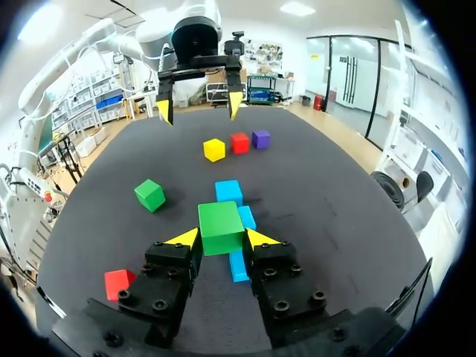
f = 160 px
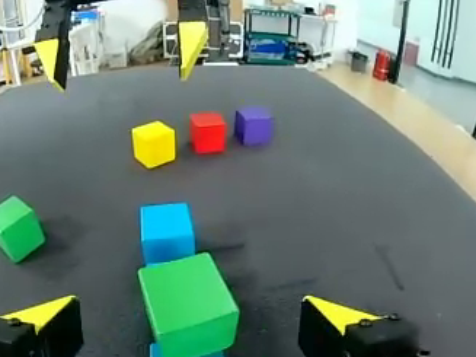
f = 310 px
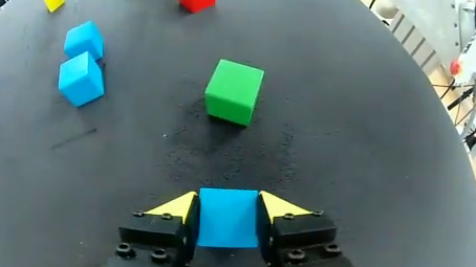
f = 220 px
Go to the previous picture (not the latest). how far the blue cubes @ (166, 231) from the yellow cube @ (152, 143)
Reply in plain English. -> Taking depth into account, the blue cubes @ (166, 231) and the yellow cube @ (152, 143) are 12.4 centimetres apart.
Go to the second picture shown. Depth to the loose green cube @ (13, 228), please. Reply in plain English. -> The camera sees the loose green cube @ (13, 228) at a depth of 17.7 centimetres.
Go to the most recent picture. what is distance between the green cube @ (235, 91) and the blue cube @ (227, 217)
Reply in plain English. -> As the crow flies, the green cube @ (235, 91) to the blue cube @ (227, 217) is 7.4 centimetres.
